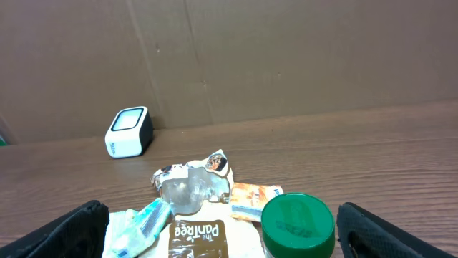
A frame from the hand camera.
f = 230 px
Looking at the wrist feed, should the fingers be moved up or down to point at the green-lidded container located at x=298, y=223?
Answer:
Down
What left-right shift would put the TCP in line with the green-lidded container located at x=298, y=223?
Answer:
Right by 2.5 in
How far should the end effector advance along its axis to be level with the green-lidded container located at x=298, y=223?
Answer:
3.3 in
